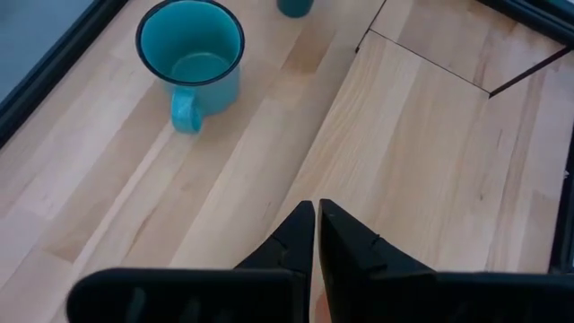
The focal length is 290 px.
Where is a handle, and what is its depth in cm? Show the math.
Pixel: (186, 117)
Edges: (171, 110), (198, 110)
Apparent size = 198 - 171 = 27 px
Actual size: about 3.0 cm
Distance from the camera = focal length * actual size / apparent size = 290 * 3.0 / 27 = 32.2 cm
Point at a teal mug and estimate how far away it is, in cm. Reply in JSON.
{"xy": [190, 39], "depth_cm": 37.3}
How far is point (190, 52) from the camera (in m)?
0.392
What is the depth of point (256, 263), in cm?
6.2
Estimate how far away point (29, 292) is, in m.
0.312
